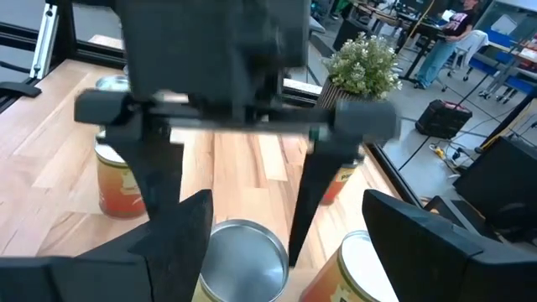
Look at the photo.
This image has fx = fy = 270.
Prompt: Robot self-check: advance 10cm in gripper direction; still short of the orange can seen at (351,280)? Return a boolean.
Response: false

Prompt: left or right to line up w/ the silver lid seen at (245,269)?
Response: left

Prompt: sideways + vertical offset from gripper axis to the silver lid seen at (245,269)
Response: 2.5cm left / 8.6cm down

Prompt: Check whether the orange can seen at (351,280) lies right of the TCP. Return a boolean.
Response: true

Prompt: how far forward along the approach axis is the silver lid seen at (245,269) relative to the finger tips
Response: about 5.1cm

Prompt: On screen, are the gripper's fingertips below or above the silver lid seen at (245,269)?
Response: above

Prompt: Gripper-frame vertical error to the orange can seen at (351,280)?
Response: 11.3cm down

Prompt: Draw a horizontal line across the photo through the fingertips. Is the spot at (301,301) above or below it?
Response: below

